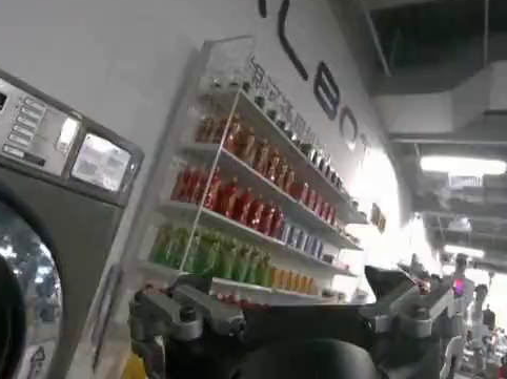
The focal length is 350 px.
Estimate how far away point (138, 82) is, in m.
1.687
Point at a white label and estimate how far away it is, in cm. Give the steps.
Location: (101, 162)
Opposite edges: (78, 153), (125, 172)
Apparent span = √((125 - 78)² + (172 - 153)²) = 51 px
Physical span ≈ 9.8 cm
Distance = focal length · physical span / apparent span = 350 · 9.8 / 51 = 67.3 cm
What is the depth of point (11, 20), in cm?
122.4
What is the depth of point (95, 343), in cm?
163.0
